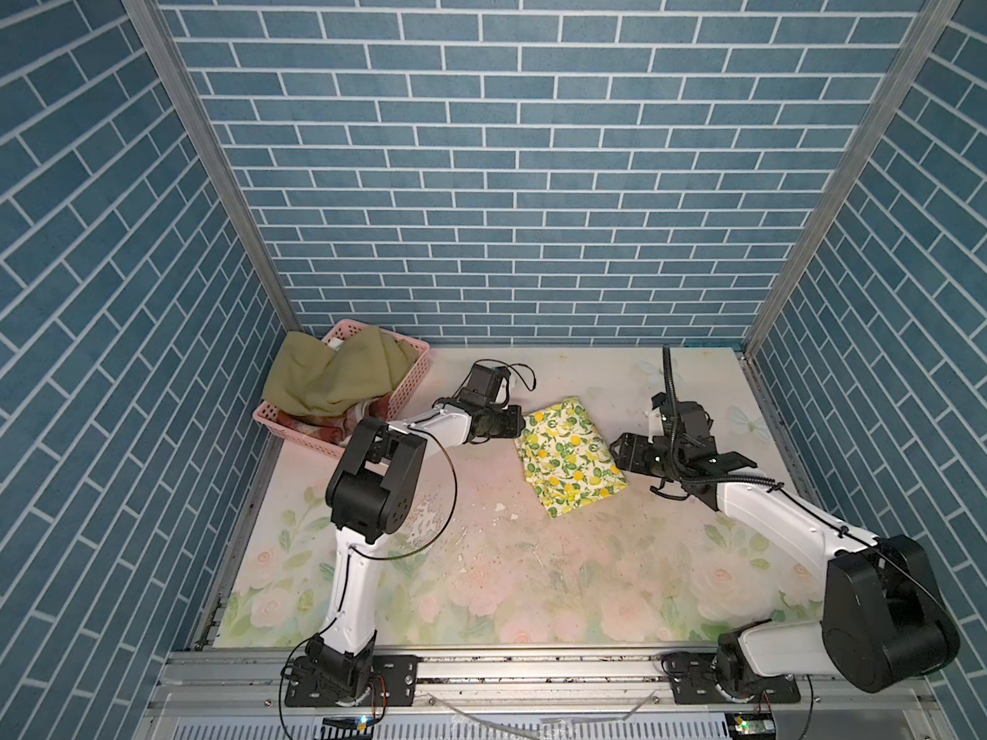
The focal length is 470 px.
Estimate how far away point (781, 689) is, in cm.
74.2
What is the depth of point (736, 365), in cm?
122.5
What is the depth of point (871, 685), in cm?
42.8
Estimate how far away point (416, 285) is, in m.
1.130
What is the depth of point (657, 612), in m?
0.827
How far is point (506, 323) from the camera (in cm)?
122.9
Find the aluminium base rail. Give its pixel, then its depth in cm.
(553, 705), 73.5 cm
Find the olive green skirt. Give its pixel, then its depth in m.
(305, 375), 1.088 m
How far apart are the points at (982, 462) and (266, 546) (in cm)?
117.7
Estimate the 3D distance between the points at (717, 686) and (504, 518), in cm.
44.2
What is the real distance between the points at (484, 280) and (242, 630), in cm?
84.6
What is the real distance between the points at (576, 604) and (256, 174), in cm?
101.8
